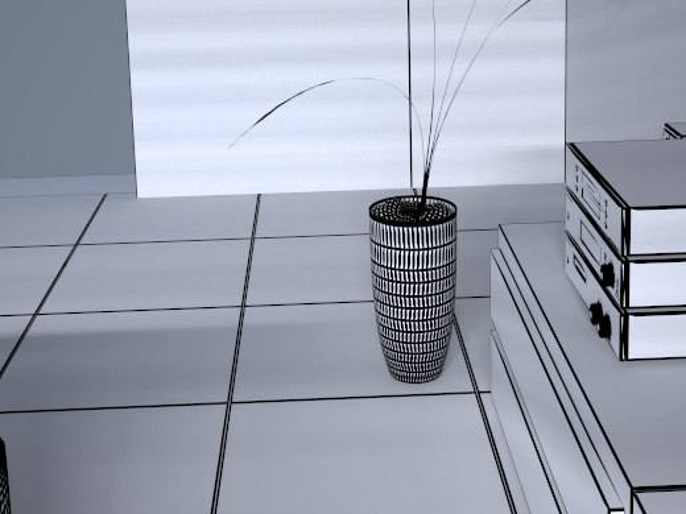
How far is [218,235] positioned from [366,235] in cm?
52

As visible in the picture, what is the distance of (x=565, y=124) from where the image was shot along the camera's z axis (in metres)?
4.49

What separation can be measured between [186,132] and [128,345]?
4.59ft

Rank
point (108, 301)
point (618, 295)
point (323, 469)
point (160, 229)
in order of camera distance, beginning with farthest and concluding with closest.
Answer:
1. point (160, 229)
2. point (108, 301)
3. point (323, 469)
4. point (618, 295)

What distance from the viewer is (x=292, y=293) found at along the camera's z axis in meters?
3.58

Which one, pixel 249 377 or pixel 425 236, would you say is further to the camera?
pixel 249 377

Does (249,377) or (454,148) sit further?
(454,148)

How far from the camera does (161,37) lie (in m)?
4.33

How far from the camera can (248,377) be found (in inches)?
120

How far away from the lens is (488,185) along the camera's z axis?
4.57m

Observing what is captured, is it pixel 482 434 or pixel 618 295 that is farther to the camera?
pixel 482 434

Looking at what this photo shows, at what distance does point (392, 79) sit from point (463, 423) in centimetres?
193

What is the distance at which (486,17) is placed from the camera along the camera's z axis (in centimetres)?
434

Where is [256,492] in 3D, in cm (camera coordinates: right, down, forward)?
(-18, 48, 255)

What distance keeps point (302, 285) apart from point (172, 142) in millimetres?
1119

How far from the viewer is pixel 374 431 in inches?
109

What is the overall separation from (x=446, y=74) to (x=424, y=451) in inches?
81.4

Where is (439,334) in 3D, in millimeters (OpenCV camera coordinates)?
(237, 184, 2909)

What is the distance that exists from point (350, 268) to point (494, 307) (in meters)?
1.11

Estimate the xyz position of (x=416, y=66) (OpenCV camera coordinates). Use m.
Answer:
(0.28, -0.72, 4.40)

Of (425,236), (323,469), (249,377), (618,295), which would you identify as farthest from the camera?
(249,377)

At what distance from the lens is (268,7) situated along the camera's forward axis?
4.30 metres

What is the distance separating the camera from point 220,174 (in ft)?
14.8
